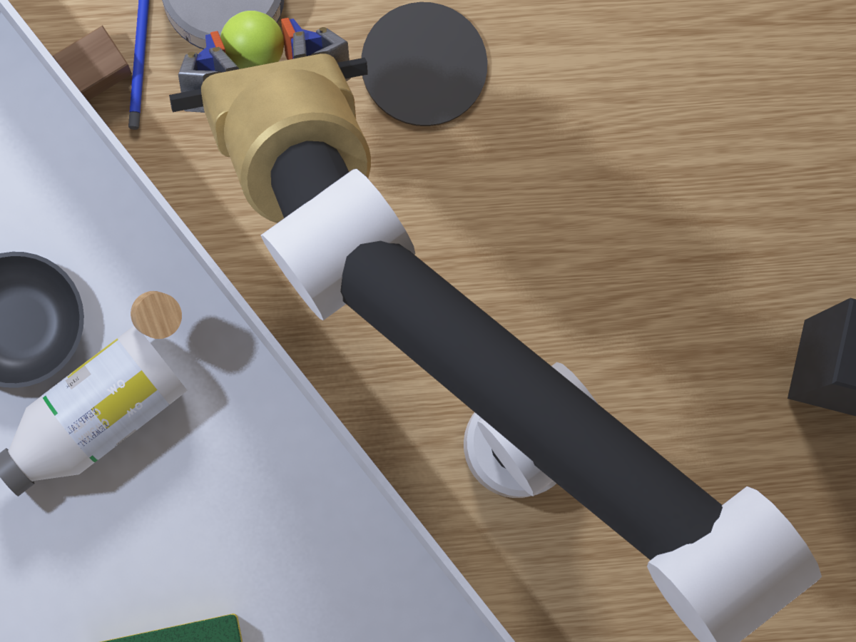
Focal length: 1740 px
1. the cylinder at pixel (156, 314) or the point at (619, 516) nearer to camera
The point at (619, 516).
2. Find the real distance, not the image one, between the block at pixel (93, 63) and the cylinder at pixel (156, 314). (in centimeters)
19.2 centimeters.
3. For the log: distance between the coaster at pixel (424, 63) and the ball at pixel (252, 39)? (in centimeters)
19.2 centimeters.
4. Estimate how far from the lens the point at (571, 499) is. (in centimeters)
118.6 centimeters.
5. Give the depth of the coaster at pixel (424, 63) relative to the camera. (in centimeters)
121.7 centimeters.
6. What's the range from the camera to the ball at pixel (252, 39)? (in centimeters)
105.6 centimeters.
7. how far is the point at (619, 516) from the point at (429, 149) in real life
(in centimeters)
45.1 centimeters.
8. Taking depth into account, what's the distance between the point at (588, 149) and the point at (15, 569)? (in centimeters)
48.6 centimeters.
